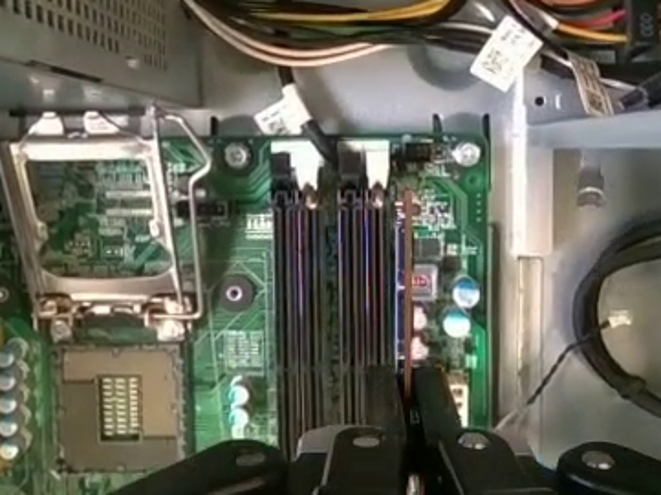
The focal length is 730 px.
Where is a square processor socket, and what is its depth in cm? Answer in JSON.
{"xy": [119, 420], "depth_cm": 23.0}
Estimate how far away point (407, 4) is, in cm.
23.2
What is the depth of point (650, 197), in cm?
24.1
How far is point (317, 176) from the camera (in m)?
0.216
